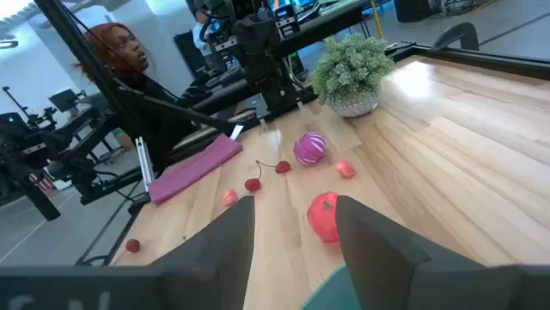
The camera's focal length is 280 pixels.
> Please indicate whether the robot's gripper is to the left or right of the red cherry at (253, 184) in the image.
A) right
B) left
A) right
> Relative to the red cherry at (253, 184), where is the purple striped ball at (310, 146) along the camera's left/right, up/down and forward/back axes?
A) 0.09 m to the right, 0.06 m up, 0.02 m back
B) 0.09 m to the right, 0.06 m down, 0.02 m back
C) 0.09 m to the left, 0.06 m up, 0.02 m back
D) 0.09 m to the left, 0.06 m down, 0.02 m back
A) 0.09 m to the right, 0.06 m up, 0.02 m back
